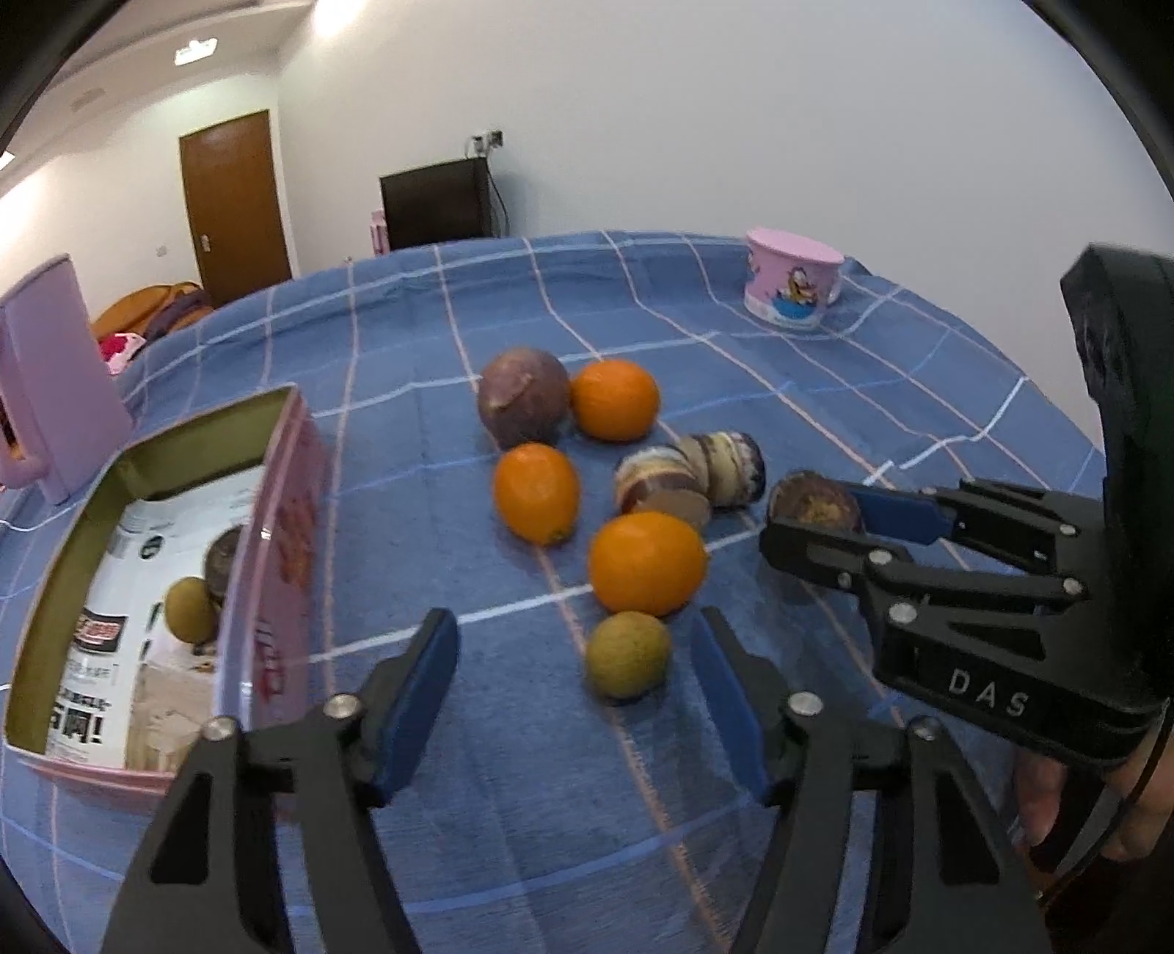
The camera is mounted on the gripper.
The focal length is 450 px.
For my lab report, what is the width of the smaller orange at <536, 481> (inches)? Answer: 1.3
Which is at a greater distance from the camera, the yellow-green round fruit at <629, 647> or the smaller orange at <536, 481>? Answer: smaller orange
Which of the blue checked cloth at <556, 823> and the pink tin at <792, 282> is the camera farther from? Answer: pink tin
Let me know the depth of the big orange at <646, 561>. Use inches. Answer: 5.3
